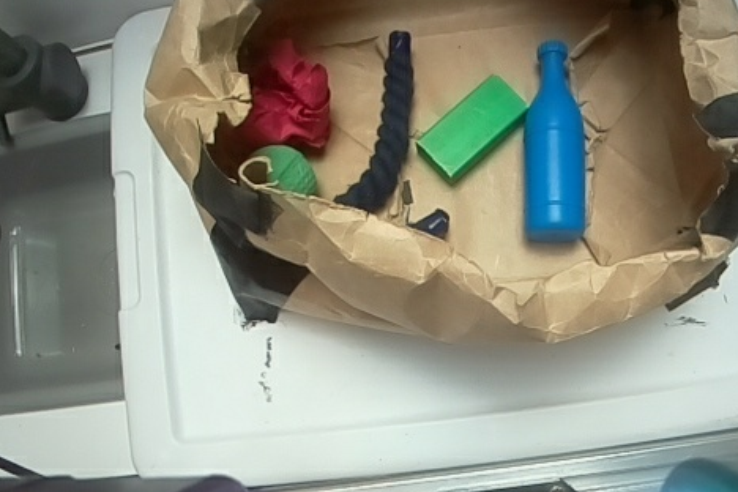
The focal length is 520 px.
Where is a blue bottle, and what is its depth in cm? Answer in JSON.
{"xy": [552, 141], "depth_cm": 27.3}
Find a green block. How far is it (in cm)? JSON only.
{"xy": [473, 128], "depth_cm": 28.5}
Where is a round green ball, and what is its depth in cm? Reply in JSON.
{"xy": [287, 171], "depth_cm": 26.5}
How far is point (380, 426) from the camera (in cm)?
27.8
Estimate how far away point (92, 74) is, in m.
0.307
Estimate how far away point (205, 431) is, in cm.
28.0
